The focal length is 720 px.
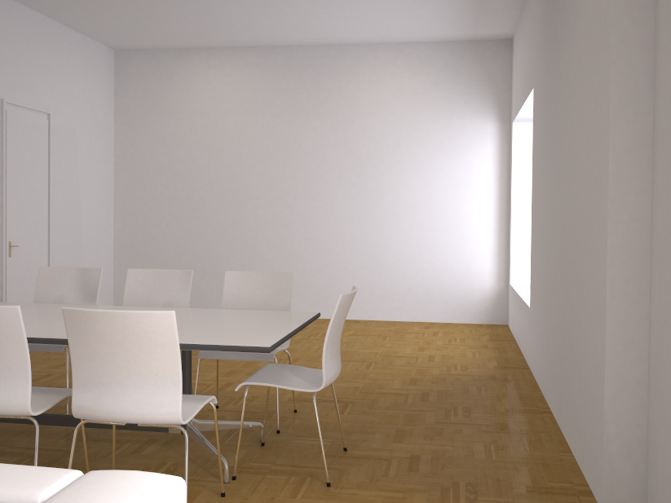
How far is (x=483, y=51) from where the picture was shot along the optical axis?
8822 millimetres

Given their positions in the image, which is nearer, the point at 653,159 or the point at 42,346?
the point at 653,159

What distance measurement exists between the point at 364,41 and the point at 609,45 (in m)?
6.07

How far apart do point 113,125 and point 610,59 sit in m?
7.75

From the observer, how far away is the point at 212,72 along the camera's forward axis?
30.8 ft

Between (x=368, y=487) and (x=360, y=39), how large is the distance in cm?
654

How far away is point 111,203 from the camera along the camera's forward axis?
9630 millimetres

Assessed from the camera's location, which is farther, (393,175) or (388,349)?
(393,175)

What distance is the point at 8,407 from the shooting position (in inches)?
119

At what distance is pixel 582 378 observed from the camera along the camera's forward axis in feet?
12.3

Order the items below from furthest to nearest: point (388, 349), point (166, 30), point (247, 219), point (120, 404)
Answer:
point (247, 219)
point (166, 30)
point (388, 349)
point (120, 404)

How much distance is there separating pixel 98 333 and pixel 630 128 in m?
2.41

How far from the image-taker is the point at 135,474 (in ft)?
4.08

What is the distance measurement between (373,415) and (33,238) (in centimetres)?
480

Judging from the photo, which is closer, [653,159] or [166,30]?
[653,159]

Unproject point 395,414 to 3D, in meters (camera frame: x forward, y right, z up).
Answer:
(4.81, 0.39, -1.08)

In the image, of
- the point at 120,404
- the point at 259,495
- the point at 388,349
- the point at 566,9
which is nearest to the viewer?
the point at 120,404

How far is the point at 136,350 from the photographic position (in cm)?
289

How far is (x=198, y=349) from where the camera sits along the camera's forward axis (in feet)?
10.7

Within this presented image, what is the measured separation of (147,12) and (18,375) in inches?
226

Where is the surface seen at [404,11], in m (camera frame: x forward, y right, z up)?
(7.61, 0.74, 2.56)

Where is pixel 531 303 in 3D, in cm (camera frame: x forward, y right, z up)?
(629, 170, -45)

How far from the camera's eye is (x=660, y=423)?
9.78ft
